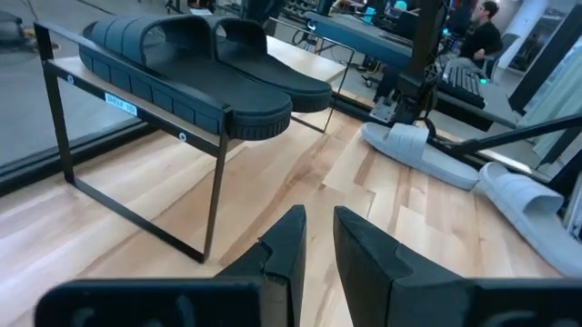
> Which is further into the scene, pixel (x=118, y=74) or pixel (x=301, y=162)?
pixel (x=301, y=162)
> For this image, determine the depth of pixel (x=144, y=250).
about 291 millimeters
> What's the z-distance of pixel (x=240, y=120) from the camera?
about 217 millimeters
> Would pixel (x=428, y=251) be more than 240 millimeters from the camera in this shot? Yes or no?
yes
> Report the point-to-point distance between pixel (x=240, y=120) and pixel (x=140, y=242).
about 180 millimeters
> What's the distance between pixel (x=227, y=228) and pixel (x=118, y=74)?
about 187 millimeters
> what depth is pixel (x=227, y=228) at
about 333 millimeters
